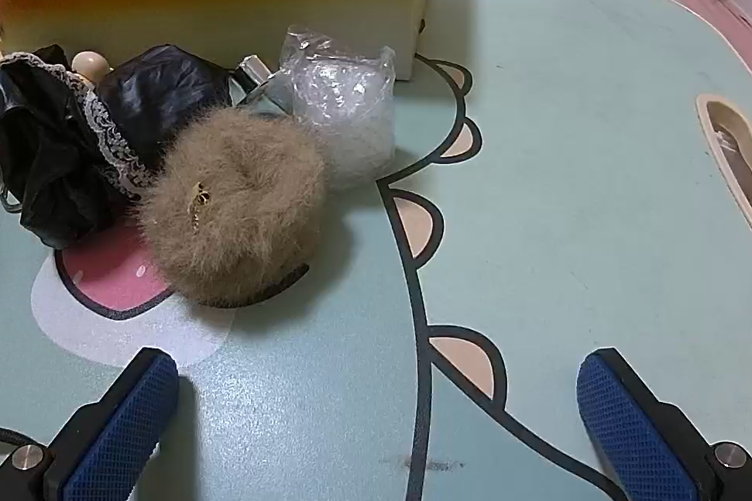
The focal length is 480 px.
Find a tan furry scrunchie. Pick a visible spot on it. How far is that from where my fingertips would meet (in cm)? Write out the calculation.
Where the fingertips would meet: pixel (378, 347), depth ≈ 12.9 cm
Tan furry scrunchie: pixel (233, 207), depth ≈ 11.1 cm
Forward = object depth − fingertip depth = 11.1 − 12.9 = -1.8 cm
Right of the fingertips ≈ -3.5 cm
Down from the fingertips ≈ -3.9 cm
Straight-line distance = √(forward² + right² + down²) = √((-1.8)² + (-3.5)² + (-3.9)²) = 5.5 cm
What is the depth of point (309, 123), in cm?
13.3
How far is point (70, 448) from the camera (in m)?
0.07
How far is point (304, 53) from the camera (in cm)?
13.9
